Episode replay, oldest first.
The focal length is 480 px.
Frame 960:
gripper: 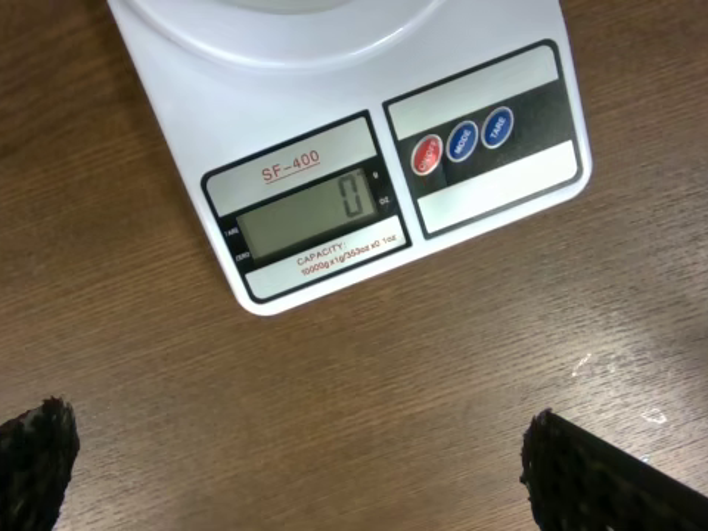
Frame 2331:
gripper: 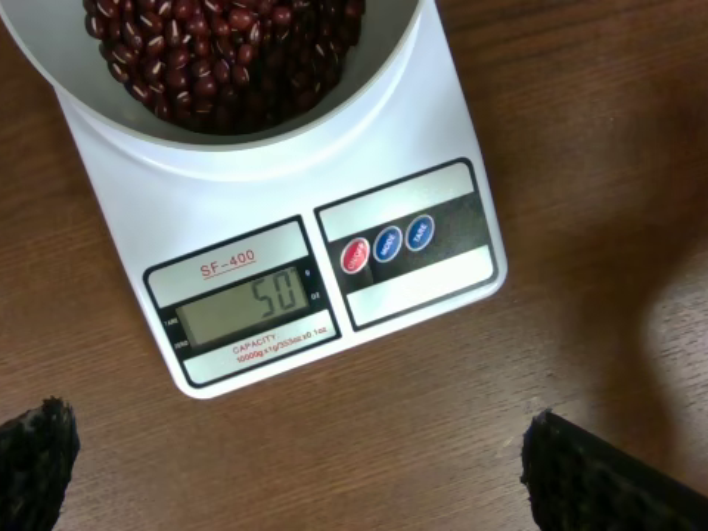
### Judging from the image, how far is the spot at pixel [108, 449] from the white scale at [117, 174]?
approx. 12.6 cm

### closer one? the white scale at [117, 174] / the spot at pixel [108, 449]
the white scale at [117, 174]

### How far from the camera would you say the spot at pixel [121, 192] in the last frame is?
approx. 17.8 cm

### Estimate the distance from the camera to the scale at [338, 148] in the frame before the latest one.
approx. 18.1 cm

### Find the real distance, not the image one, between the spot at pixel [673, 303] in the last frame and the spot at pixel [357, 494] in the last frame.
approx. 18.1 cm

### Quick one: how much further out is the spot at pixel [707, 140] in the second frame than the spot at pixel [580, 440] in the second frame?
approx. 15.9 cm

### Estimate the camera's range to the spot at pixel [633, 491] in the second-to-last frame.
approx. 7.3 cm

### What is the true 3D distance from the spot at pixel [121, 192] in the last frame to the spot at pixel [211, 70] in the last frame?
approx. 6.0 cm

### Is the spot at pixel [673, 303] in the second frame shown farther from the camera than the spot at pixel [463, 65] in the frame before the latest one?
yes

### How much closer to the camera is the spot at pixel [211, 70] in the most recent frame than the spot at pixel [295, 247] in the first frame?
2.9 cm

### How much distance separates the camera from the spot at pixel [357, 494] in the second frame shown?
approx. 23.0 cm

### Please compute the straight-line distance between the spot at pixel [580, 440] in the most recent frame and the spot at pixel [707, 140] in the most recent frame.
approx. 22.4 cm

